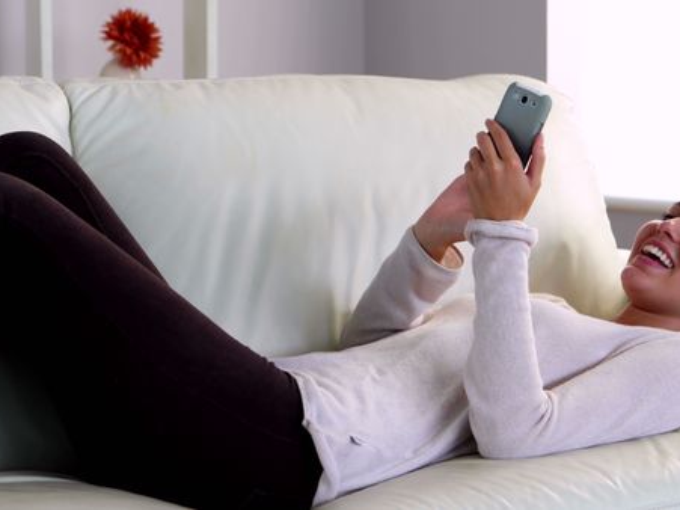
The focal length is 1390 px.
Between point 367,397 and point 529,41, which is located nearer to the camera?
point 367,397

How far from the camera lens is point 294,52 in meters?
4.74

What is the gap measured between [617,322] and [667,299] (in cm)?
11

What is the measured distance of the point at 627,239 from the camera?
3860mm

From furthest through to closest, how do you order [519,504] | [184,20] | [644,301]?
[184,20]
[644,301]
[519,504]

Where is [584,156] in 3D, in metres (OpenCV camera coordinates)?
(0.41, -0.17, 2.34)

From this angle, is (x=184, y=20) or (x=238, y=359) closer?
(x=238, y=359)

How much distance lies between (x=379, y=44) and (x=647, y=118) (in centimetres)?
117

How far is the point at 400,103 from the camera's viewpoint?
2.18 metres

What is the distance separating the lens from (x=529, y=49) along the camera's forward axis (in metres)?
4.16

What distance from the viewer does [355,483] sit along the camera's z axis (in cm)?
165

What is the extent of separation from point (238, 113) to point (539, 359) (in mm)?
585

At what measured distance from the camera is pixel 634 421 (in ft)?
5.70

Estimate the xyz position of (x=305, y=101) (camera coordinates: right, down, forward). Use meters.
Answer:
(-0.05, -0.23, 2.10)

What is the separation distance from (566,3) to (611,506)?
269 centimetres

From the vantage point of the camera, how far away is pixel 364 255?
2059 mm

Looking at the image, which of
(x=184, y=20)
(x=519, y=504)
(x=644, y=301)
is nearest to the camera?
(x=519, y=504)

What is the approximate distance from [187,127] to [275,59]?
274 centimetres

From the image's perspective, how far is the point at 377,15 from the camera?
4.82 metres

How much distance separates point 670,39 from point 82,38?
1750 millimetres

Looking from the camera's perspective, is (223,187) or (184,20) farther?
(184,20)

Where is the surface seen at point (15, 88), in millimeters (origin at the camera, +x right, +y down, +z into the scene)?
(-449, -231, 1952)

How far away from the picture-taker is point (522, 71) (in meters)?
4.20
